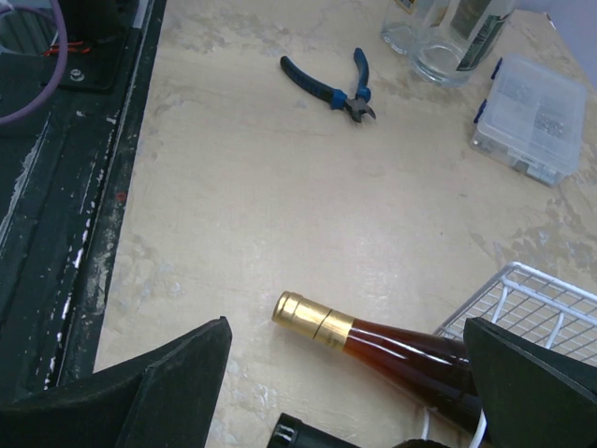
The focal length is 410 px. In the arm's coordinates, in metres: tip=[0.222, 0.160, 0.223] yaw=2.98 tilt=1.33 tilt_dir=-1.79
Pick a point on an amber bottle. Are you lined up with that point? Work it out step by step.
Amber bottle: at (419, 359)
Spot straight below the gripper: (286, 420)
Gap right in the picture ≈ 0.092 m
Gap up in the picture ≈ 0.036 m
Picture right, in the arm's axes = (cos(yaw), sin(yaw)) = (cos(2.98), sin(2.98)) = (-0.987, 0.161)
Picture up, in the arm's axes = (-sin(yaw), cos(yaw)) = (-0.161, -0.987)
Move = gap right × picture right + gap up × picture up = 0.092 × (-0.987, 0.161) + 0.036 × (-0.161, -0.987) = (-0.097, -0.021) m
New position = tip + move = (0.222, 0.160) + (-0.097, -0.021) = (0.125, 0.139) m
Length of the move = √((-0.097)² + (-0.021)²) = 0.099 m
Lined up (within 0.02 m)? 0.099 ≥ 0.02, so no
